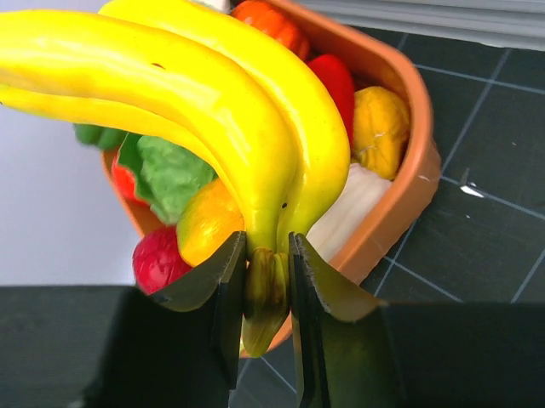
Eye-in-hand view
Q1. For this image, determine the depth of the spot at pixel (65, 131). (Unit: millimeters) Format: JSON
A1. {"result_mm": 466}

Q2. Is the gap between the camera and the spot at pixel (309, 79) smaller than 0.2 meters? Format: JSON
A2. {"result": true}

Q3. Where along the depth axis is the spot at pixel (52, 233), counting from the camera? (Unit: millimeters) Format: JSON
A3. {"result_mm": 519}

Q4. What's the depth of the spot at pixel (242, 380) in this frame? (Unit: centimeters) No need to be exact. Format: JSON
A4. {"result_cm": 47}

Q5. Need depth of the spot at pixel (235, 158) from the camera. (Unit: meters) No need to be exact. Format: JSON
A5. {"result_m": 0.13}

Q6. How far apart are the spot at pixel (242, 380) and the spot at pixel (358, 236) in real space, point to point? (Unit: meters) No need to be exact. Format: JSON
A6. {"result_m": 0.36}

